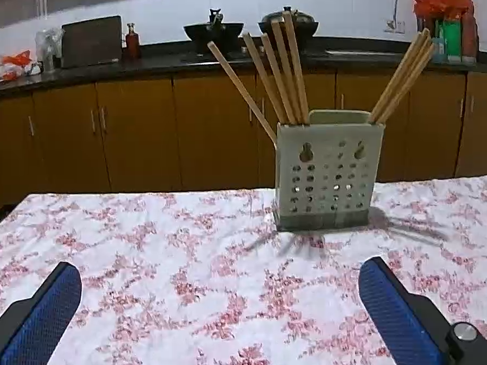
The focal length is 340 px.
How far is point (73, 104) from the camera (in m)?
1.522
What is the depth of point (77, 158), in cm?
162.6
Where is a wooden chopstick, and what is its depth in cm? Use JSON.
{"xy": [292, 38], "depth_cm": 29.7}
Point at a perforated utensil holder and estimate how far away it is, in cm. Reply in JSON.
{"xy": [325, 160], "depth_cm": 38.6}
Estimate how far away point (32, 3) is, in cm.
184.4
